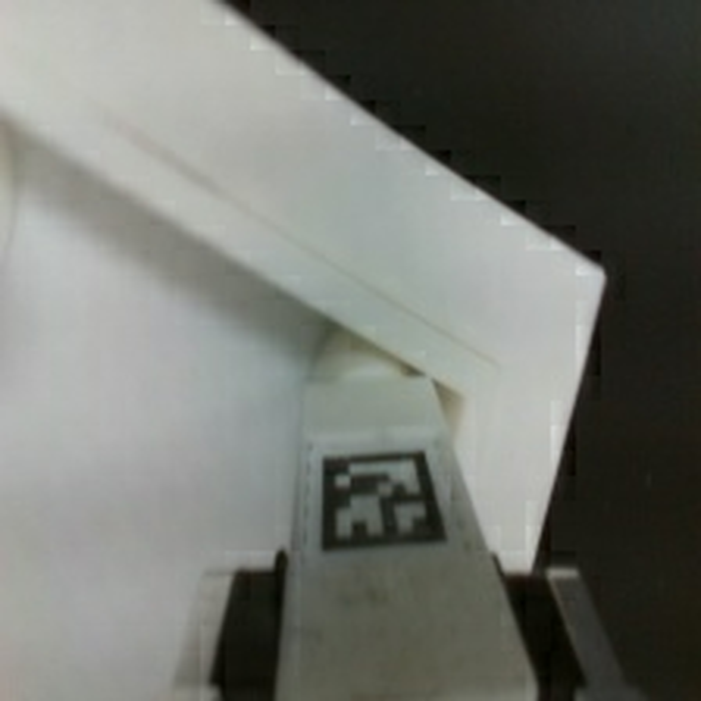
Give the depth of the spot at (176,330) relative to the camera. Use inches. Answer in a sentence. The spot at (176,330) sits 5.5 in from the camera.
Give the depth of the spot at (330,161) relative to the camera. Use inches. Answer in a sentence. The spot at (330,161) sits 4.4 in from the camera.
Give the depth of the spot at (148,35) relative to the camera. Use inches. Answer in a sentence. The spot at (148,35) sits 4.1 in from the camera.
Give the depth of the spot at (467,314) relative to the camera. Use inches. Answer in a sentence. The spot at (467,314) sits 4.7 in from the camera.
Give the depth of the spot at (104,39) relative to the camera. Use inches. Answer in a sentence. The spot at (104,39) sits 4.1 in from the camera.
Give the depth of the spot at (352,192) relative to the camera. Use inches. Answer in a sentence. The spot at (352,192) sits 4.4 in from the camera.
